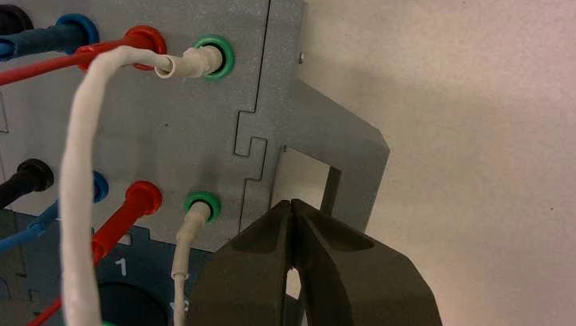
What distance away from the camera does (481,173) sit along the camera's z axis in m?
0.155

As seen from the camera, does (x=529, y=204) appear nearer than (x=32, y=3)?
No

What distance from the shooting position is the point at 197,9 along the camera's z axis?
9.5 centimetres

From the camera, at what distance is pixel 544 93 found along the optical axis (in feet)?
0.452

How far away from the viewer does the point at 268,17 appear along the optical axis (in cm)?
9.4

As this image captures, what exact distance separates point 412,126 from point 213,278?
0.365 feet

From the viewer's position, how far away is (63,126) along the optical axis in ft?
0.373

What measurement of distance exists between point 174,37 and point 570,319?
0.752 ft

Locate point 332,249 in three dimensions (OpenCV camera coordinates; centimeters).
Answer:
(1.1, 2.3, 9.1)

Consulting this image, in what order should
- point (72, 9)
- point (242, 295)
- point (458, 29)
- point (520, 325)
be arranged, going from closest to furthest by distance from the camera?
point (242, 295), point (72, 9), point (458, 29), point (520, 325)

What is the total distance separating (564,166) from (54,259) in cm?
22.4

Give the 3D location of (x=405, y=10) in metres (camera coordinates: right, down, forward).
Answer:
(0.046, -0.060, 0.132)

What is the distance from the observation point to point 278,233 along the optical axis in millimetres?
103

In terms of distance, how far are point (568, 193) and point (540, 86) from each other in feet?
0.171

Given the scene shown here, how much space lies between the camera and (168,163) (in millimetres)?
116

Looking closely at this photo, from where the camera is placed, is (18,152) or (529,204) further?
(529,204)

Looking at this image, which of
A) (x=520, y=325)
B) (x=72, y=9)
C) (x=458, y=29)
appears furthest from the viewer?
(x=520, y=325)

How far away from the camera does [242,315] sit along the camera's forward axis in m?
0.070

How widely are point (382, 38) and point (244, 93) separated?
6.8cm

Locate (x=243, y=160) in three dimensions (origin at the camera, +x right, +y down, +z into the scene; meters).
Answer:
(-0.015, -0.001, 0.114)

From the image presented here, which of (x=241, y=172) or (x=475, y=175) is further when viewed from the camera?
(x=475, y=175)

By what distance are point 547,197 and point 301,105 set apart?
12.7 cm

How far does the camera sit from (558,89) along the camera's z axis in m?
0.136
